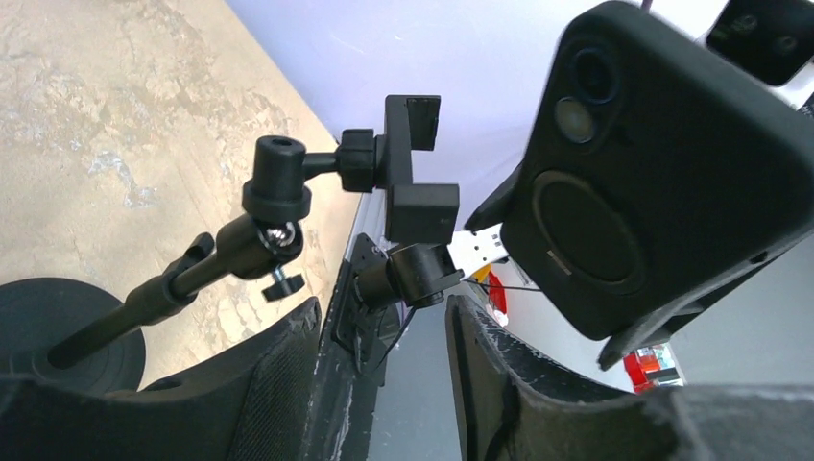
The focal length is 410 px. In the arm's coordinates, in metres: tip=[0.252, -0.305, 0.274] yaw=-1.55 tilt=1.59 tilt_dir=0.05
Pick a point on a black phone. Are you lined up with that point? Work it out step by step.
Black phone: at (662, 201)
Going straight down, the gripper lands at: (391, 304)
Offset right in the picture ≈ 0.006 m
Offset up in the picture ≈ 0.003 m
Picture right, in the arm's axes = (cos(yaw), sin(yaw)) = (cos(-1.55), sin(-1.55)) = (0.021, -1.000)
Picture up, in the arm's axes = (-sin(yaw), cos(yaw)) = (1.000, 0.021)
Move = offset right · picture right + offset up · picture up = 0.006 · (0.021, -1.000) + 0.003 · (1.000, 0.021) = (0.003, -0.006) m
New position = tip + move = (0.252, -0.305) + (0.003, -0.006) = (0.255, -0.311) m
Length of the move = √(0.003² + (-0.006)²) = 0.007 m
Lined up (within 0.02 m)? 0.007 < 0.02, so yes
